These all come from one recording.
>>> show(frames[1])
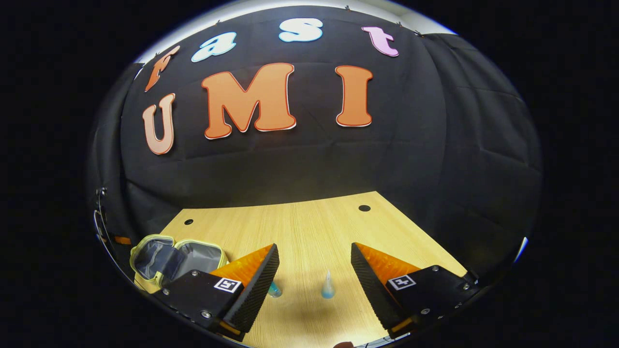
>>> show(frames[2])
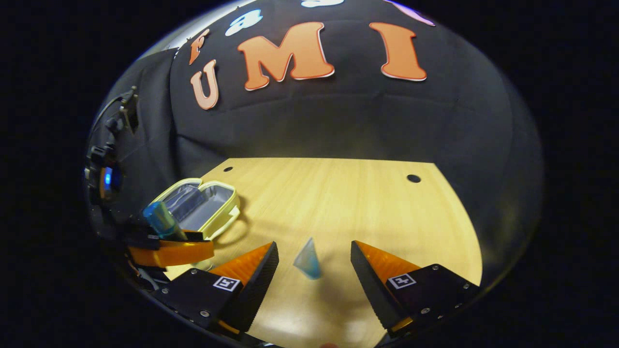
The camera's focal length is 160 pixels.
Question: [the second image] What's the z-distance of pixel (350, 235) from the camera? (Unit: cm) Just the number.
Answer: 32.7

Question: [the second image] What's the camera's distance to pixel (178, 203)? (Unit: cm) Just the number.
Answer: 37.0

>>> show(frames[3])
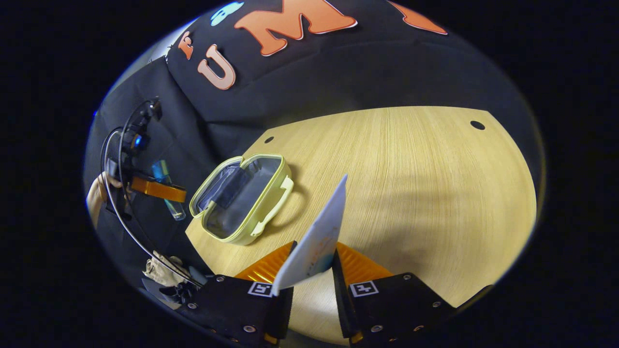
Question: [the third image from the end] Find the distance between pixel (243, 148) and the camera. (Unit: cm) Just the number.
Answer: 55.4

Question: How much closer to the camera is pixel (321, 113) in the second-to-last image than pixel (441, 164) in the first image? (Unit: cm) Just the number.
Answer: 13.1

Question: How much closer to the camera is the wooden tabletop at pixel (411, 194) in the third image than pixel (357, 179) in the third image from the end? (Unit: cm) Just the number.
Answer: 44.9

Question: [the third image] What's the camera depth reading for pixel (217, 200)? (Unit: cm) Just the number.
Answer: 40.0

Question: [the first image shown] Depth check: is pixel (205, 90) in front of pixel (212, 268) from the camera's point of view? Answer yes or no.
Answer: No

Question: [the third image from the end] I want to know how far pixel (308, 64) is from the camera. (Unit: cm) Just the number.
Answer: 42.5

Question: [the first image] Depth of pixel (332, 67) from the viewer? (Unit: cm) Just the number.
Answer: 44.2

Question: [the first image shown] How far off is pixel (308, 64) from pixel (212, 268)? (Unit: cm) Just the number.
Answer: 82.5

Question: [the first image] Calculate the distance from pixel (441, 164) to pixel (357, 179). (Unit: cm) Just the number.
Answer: 55.0

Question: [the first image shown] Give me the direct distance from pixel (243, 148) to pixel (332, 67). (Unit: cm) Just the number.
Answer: 50.0

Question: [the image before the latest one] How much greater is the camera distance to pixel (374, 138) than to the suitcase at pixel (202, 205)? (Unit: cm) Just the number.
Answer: 8.6

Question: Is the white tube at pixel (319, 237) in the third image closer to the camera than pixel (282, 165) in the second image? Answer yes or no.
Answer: Yes

